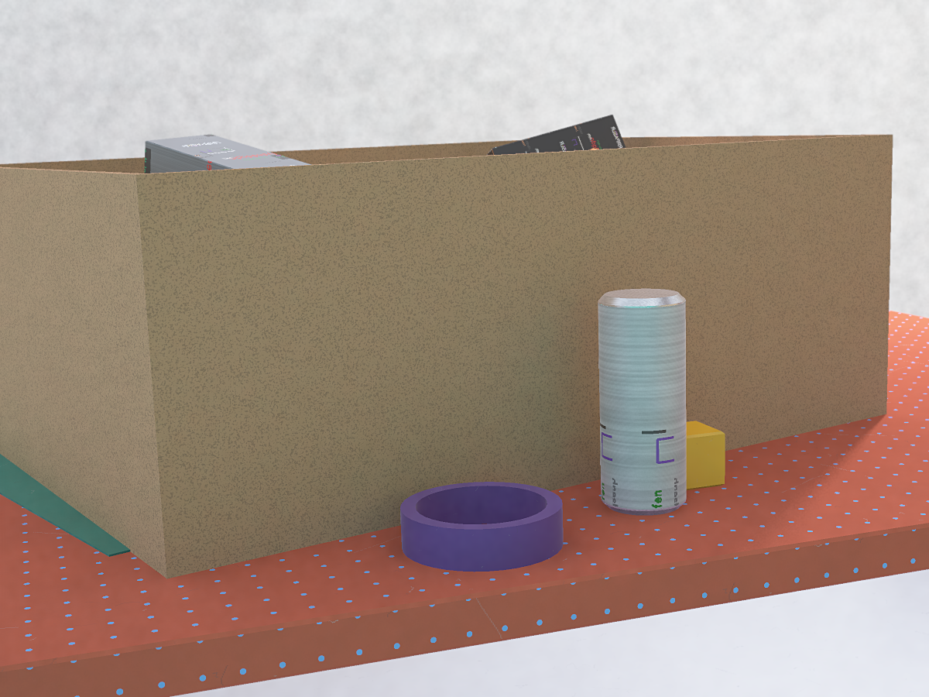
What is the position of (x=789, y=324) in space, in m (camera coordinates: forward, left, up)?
(0.966, -0.240, 0.017)

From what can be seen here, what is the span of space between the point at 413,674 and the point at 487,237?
1.519 meters

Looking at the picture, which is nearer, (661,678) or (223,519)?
(223,519)

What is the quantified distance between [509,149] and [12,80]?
2909mm

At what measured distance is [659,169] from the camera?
87.7 centimetres

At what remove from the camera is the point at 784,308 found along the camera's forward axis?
0.961 m

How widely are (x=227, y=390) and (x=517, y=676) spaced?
1.553m

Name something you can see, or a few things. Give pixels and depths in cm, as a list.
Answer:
- can (642, 400): 78.4 cm

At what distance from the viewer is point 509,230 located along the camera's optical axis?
815mm

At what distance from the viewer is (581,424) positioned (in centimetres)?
86.7

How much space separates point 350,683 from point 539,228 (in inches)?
58.93

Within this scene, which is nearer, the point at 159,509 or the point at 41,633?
the point at 41,633

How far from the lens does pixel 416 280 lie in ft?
2.566

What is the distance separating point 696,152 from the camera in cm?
89.3

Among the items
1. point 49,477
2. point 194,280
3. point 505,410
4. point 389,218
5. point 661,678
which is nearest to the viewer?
point 194,280

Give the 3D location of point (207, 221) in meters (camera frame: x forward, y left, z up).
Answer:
(0.704, 0.138, 0.069)

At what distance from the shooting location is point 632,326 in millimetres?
777

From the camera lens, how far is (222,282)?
0.713 meters
